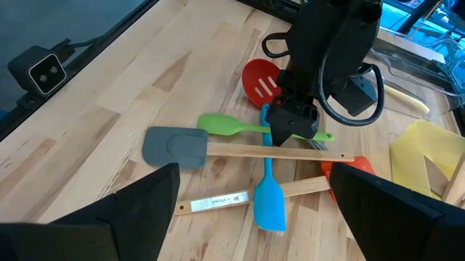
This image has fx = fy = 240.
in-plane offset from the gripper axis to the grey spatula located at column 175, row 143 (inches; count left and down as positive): [+3.8, +2.9]
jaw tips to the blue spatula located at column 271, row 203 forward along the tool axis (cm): 14.5
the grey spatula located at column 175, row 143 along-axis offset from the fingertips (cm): 20.1
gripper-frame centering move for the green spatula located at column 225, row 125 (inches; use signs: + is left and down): [+1.1, +2.4]
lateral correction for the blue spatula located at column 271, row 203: right
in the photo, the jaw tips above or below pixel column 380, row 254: above
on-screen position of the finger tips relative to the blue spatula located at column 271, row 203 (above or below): above
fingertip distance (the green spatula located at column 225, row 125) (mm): 253
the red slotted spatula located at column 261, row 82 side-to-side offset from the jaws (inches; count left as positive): -1.3
